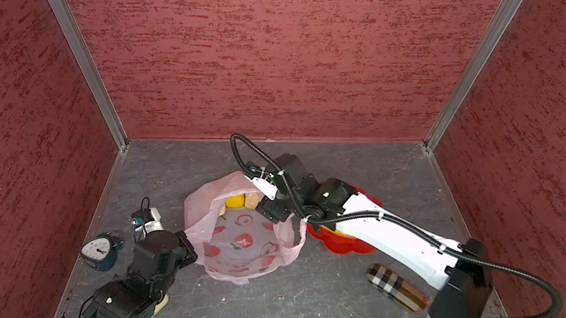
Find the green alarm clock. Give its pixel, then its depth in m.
(100, 251), 0.903 m
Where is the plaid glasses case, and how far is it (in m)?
(398, 289), 0.845 m
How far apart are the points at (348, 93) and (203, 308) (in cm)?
81.1
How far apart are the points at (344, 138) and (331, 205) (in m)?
0.78
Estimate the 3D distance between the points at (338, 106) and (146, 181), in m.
0.72
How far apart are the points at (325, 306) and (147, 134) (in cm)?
89.4
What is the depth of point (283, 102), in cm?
112.9
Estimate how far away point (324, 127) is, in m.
1.22
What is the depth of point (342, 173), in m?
1.15
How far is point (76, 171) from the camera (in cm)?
98.2
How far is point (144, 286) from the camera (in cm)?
53.3
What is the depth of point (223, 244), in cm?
96.7
